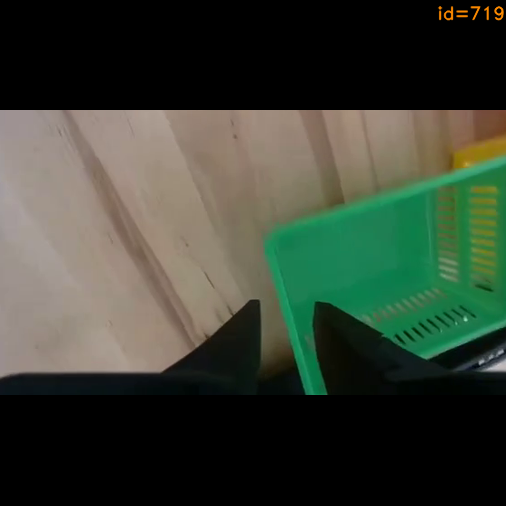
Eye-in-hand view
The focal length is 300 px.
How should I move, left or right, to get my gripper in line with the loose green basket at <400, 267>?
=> right
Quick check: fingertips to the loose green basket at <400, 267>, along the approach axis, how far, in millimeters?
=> about 129 mm
